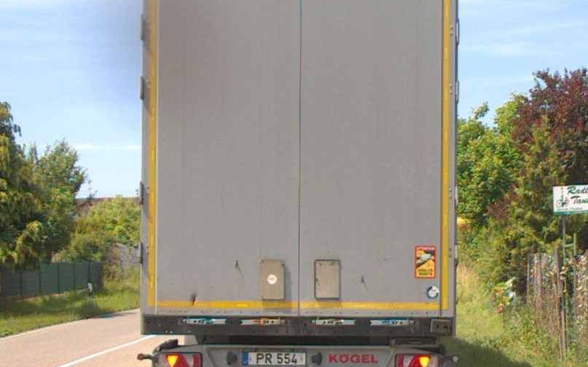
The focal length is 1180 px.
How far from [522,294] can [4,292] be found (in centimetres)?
2048

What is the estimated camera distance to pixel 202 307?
9.30m

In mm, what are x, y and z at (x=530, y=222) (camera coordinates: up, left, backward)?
(-768, -4926, -24240)

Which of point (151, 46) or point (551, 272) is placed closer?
point (151, 46)

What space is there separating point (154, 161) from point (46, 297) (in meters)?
35.4

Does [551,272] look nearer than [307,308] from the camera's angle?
No

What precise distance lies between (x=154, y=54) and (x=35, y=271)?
92.1 feet

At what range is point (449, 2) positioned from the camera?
30.9 ft

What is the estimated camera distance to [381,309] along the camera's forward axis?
9.29 meters

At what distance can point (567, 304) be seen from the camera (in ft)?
62.2

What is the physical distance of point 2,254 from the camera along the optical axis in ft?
115

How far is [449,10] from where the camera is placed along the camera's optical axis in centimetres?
945

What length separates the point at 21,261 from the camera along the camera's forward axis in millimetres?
35202

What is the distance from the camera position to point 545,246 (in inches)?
932

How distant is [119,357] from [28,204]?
1719 centimetres

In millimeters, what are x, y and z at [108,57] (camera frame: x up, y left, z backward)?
(921, 1428, -9291)

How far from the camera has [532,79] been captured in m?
36.2

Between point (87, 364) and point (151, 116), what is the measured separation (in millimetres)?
9819

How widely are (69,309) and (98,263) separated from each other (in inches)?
410

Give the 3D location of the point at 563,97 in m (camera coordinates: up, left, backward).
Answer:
(2.44, -7.97, -34.64)
